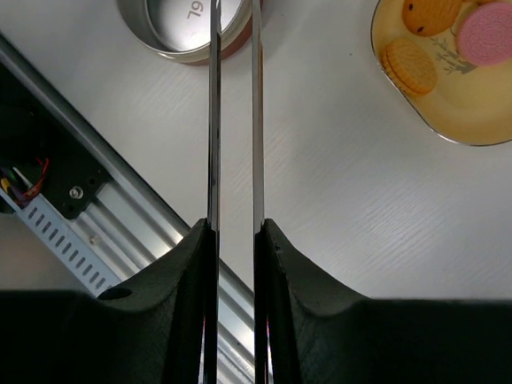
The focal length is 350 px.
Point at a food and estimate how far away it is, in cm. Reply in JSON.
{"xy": [408, 65], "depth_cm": 24.6}
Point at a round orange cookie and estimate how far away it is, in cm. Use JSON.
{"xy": [432, 4], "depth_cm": 25.7}
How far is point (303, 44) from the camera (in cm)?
29.5
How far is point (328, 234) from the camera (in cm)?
31.7
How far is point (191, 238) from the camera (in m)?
0.114
